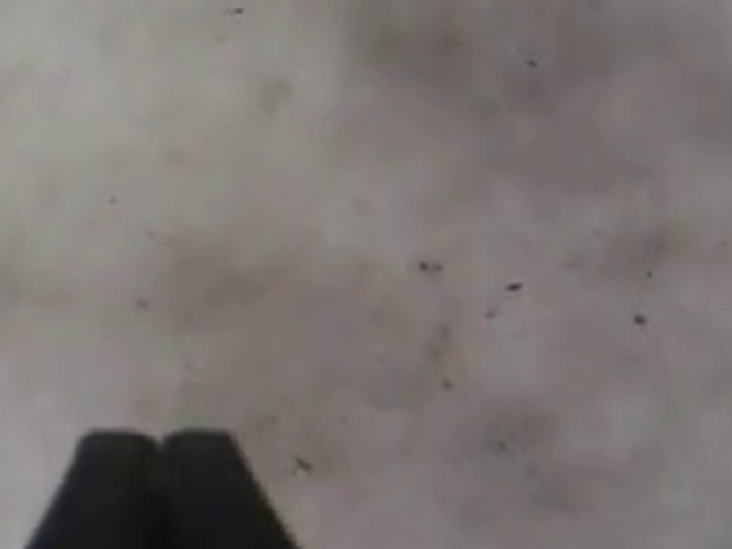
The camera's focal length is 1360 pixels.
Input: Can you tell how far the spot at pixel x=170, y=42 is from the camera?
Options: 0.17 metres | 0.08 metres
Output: 0.17 metres
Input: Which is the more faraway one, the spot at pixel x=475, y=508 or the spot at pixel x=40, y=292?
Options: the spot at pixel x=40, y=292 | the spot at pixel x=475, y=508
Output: the spot at pixel x=475, y=508
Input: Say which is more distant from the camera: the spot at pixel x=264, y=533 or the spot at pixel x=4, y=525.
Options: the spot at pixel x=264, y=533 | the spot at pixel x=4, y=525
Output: the spot at pixel x=4, y=525
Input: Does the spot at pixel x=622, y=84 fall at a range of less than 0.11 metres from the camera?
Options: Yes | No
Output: No
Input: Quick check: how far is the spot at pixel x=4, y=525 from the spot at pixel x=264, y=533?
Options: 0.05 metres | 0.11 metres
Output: 0.11 metres
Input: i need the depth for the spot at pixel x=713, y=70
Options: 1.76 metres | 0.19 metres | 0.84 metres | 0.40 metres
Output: 0.19 metres
